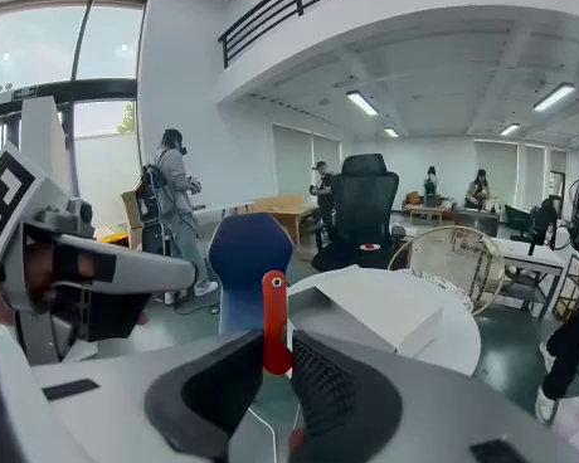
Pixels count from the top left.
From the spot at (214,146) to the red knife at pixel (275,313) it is 3220 mm.
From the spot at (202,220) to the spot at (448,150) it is 6237 mm.
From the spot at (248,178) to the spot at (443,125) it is 5161 mm.
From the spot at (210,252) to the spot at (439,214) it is 5800 mm.
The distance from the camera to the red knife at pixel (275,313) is 103 mm.
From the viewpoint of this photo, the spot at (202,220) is 2568 mm away.
